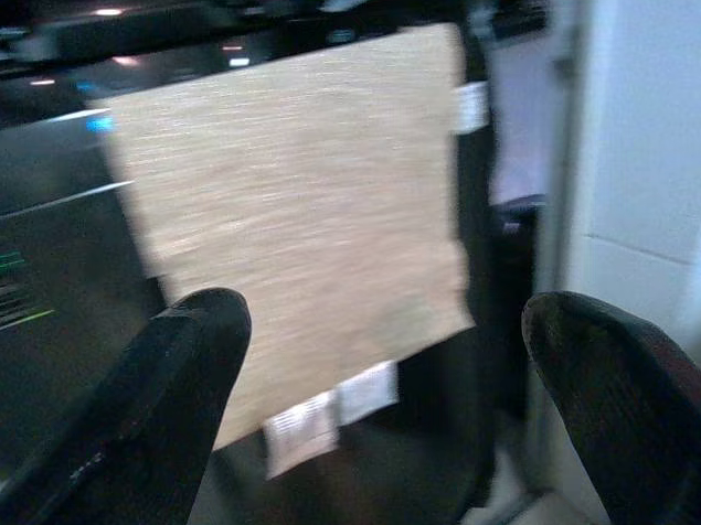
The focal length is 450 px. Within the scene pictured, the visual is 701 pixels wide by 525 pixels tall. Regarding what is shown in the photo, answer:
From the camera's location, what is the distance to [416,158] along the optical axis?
428mm

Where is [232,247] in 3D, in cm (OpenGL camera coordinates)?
(-9.2, 1.2, -35.0)

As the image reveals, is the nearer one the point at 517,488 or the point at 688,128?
the point at 688,128

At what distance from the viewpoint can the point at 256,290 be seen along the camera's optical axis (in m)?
0.37

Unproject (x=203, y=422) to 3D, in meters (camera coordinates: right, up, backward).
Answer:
(-0.026, -0.028, -0.079)

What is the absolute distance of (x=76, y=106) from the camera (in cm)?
28.3

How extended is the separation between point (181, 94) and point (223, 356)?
26.9 cm

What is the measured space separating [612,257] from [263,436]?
17.11 inches

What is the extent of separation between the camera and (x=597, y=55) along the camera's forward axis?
0.44m

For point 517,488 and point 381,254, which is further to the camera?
point 517,488

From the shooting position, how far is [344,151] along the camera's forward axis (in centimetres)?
38.1

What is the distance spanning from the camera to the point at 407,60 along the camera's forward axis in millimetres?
394

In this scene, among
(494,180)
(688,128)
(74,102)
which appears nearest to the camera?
(74,102)

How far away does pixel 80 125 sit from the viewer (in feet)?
0.94

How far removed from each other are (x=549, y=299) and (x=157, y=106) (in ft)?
0.94

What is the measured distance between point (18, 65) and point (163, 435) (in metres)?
0.30

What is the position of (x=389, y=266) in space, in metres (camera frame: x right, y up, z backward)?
(0.039, -0.004, -0.448)

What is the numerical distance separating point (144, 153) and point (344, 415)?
1.061ft

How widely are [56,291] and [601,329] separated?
0.34 m

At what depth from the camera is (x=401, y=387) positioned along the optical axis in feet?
1.71

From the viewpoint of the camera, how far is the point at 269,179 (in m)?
0.35

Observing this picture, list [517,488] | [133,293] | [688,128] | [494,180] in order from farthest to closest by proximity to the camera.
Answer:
[517,488] > [494,180] > [688,128] > [133,293]

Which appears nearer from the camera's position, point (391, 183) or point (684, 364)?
point (684, 364)
